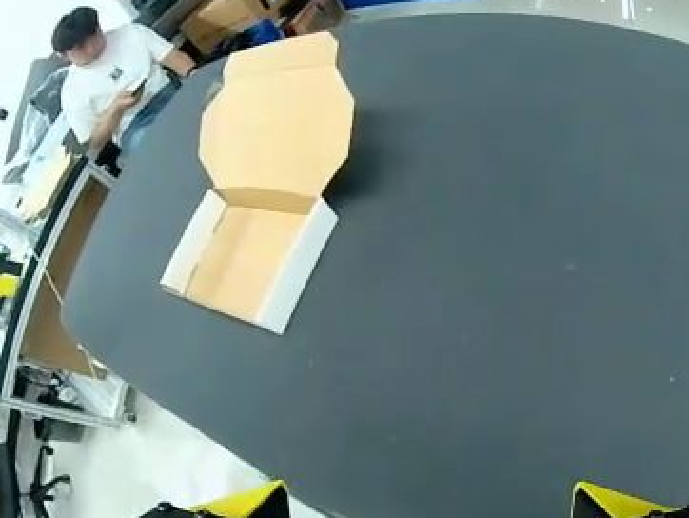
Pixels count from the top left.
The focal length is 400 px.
what depth is the point at (x=573, y=155) at
(in centimetres) No need to be exact. Digits only.
36
Tell me the distance from the viewpoint to the point at (x=590, y=134). (in centimetres) No need to be exact. Digits only.
36
What depth would a depth sensor at the camera report for the point at (x=358, y=120), in centimetres? No need to be exact. Digits only.
52
How far from the camera would you say the point at (x=568, y=322) is, in centimetres? No need to be exact. Digits only.
29
Relative to the camera, is the point at (x=166, y=159) nearer than the point at (x=625, y=90)? True or false?
false
Could you estimate how far the point at (x=524, y=393) is from the camera, in centimetres? No need to be exact. Digits only.
28
